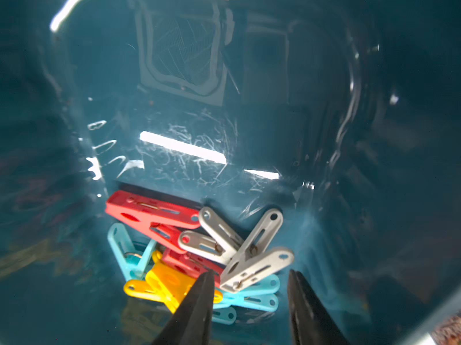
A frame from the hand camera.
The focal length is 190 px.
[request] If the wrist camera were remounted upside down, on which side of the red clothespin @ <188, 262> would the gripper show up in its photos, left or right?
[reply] left
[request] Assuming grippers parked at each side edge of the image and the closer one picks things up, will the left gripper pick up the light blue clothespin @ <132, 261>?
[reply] yes
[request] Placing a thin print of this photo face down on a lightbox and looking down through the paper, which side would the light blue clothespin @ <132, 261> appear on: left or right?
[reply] right
